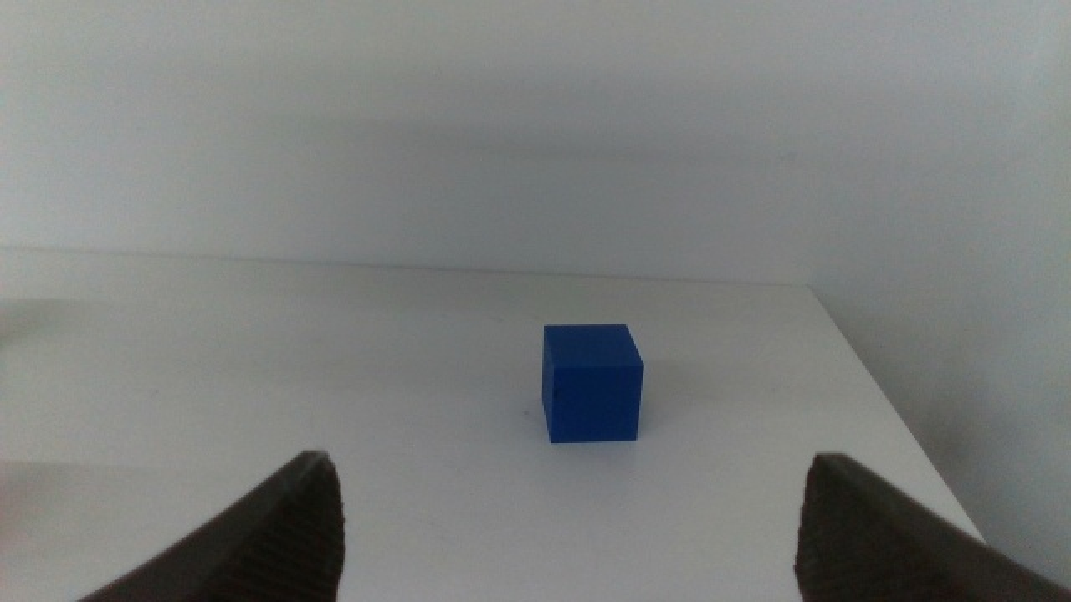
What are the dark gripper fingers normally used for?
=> Grasping and holding objects
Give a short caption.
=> Blue cube on a white surface
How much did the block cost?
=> I can't tell its price from the photo.
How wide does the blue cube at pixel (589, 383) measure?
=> ~0.055 meters.
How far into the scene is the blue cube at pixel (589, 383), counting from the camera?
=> ~0.415 meters.
